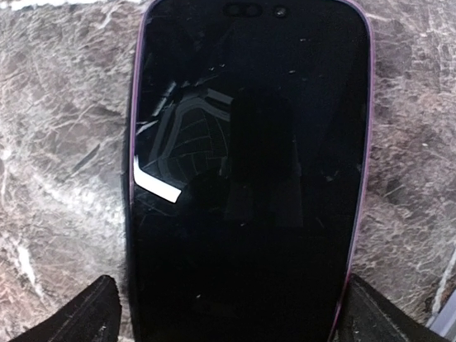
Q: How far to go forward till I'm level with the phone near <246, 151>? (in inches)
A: 0.3in
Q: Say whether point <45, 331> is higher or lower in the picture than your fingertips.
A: Lower
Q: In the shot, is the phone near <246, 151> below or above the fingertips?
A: Above
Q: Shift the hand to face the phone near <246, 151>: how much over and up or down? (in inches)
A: Right: 0.2in, up: 2.1in
